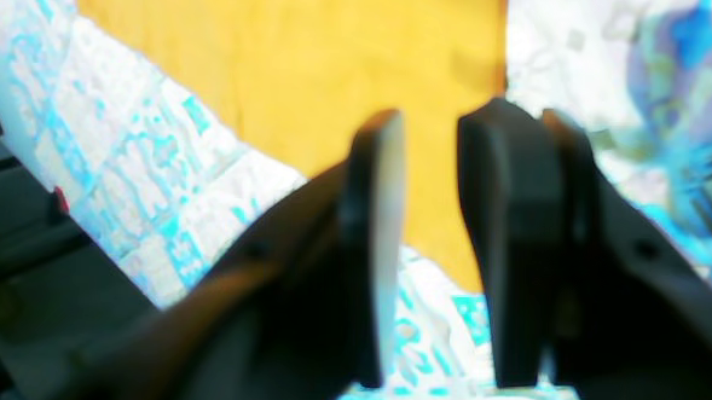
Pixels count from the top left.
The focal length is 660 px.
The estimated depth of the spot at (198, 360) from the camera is 7.3 cm.
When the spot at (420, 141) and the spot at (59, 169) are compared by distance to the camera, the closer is the spot at (420, 141).
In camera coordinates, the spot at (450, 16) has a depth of 25.2 cm.
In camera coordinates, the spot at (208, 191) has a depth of 53.0 cm.
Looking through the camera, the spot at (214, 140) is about 47.8 cm away.
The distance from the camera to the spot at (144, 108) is 56.7 cm.
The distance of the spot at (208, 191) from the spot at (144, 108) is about 9.6 cm.
